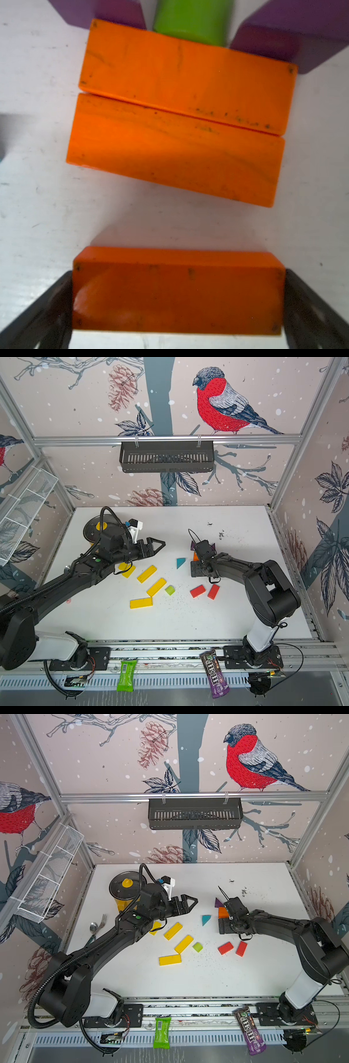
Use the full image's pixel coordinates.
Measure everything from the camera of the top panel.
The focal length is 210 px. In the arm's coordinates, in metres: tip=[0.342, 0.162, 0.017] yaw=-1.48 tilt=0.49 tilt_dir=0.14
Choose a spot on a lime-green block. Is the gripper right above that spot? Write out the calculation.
Lime-green block: at (193, 9)
Going straight down, the gripper lands at: (180, 281)
Error right in the picture ≈ 0.005 m
Error up in the picture ≈ 0.110 m
Picture right, in the arm's axes = (cos(yaw), sin(yaw)) = (cos(-1.48), sin(-1.48)) = (0.091, -0.996)
Picture up, in the arm's axes = (-sin(yaw), cos(yaw)) = (0.996, 0.091)
Move = error right × picture right + error up × picture up = 0.005 × (0.091, -0.996) + 0.110 × (0.996, 0.091) = (0.110, 0.005) m
New position = tip + move = (0.342, 0.162) + (0.110, 0.005) = (0.452, 0.167) m
Length of the move = √(0.110² + 0.005²) = 0.110 m
Lined up (within 0.02 m)? 0.110 ≥ 0.02, so no
